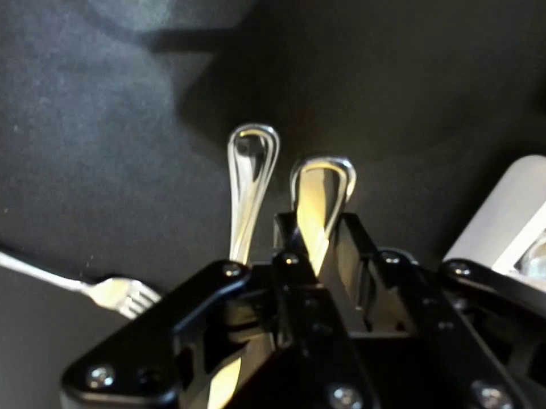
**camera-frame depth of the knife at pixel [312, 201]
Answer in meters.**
0.179

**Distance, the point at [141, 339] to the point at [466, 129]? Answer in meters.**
0.169

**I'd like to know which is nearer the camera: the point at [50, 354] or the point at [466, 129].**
point at [466, 129]

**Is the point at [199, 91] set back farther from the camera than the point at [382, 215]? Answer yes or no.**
No.

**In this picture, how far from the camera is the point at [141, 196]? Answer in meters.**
0.196

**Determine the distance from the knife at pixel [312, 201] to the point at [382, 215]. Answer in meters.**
0.054

